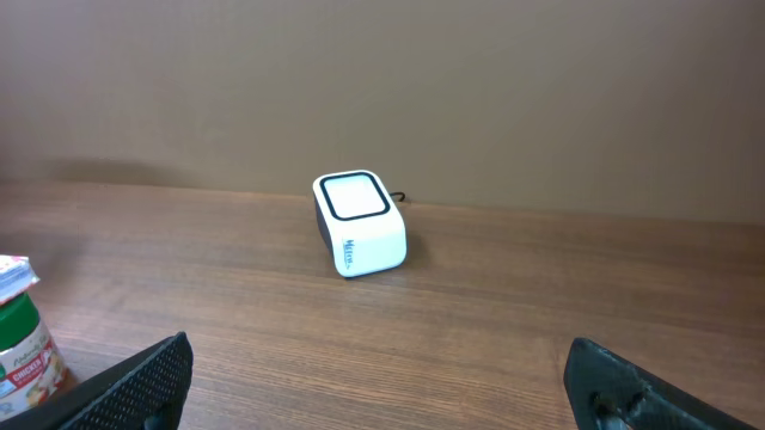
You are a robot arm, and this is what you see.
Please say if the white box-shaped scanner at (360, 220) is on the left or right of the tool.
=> left
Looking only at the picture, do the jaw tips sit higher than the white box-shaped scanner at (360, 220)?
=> no
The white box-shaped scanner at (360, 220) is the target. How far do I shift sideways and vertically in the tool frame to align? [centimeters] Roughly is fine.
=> 2 centimeters to the left, 12 centimeters down
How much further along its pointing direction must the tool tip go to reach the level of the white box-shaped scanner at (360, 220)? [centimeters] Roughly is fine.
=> 33 centimeters
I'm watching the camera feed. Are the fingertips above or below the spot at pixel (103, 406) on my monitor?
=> above
